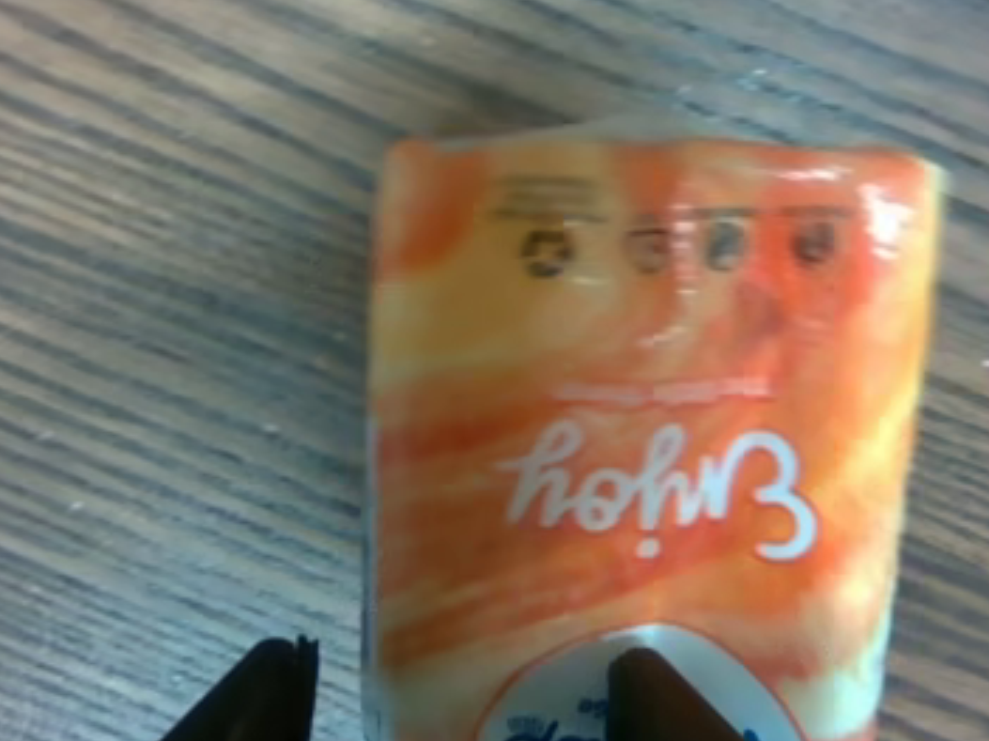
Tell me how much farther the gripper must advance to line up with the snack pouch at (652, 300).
8 mm

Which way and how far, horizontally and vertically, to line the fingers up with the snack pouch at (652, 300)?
Right 17 mm, up 41 mm

